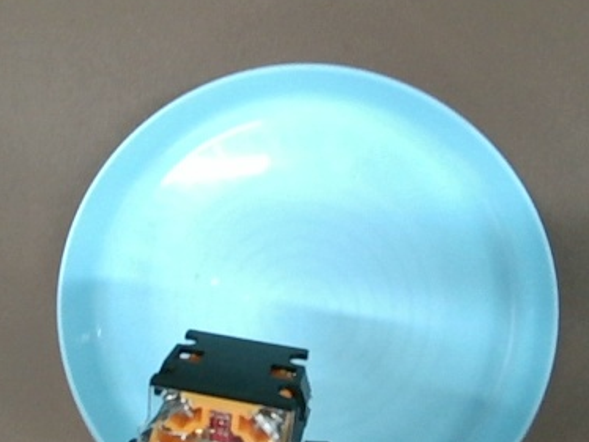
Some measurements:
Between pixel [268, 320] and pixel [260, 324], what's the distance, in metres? Around 0.004 metres, point to point.
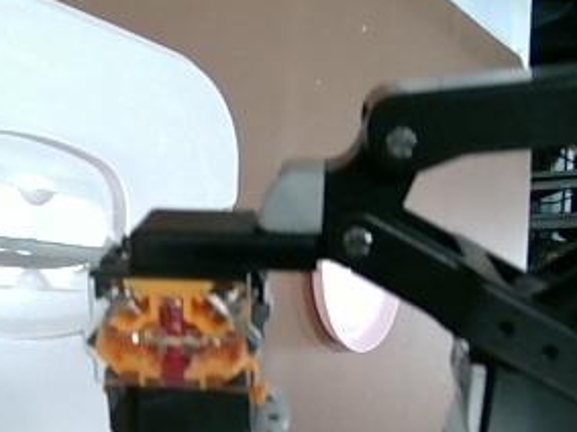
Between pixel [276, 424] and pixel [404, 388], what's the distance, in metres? Around 0.881 metres, point to point.
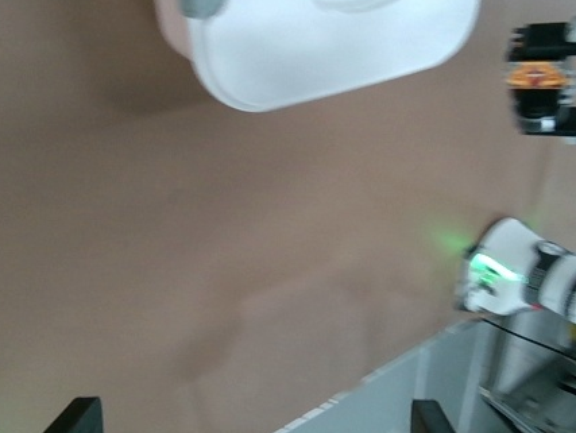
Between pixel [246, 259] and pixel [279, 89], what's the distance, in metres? Around 0.316 metres, point to point.
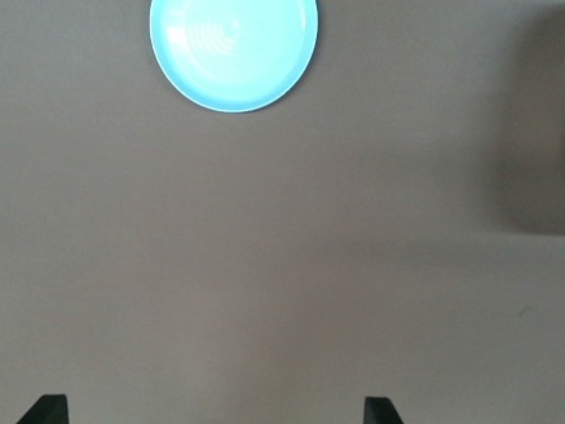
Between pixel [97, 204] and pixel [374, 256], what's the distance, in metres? Around 0.355 metres, point to point.
